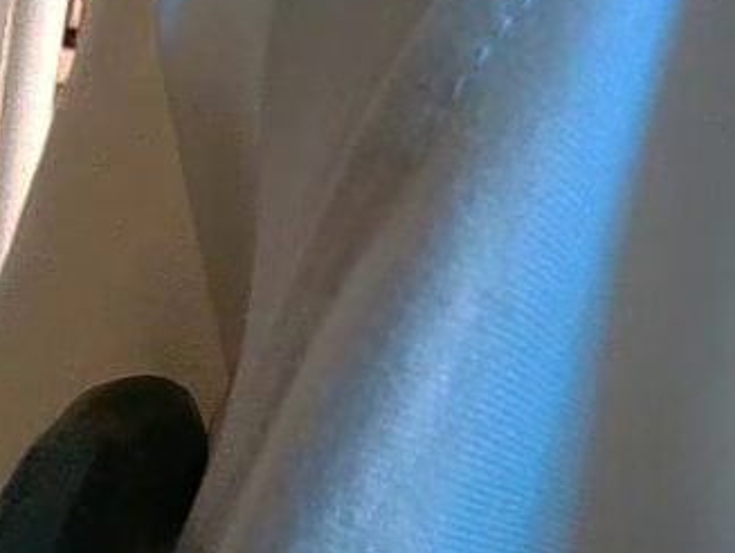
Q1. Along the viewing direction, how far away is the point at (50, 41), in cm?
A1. about 23.0 cm

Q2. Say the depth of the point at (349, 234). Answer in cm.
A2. about 6.3 cm

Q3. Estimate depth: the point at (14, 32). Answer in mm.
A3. about 226 mm

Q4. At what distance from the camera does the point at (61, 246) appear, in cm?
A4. about 10.8 cm

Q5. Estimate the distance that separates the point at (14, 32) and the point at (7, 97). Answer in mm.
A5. about 16 mm

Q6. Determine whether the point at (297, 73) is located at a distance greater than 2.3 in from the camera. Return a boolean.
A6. true

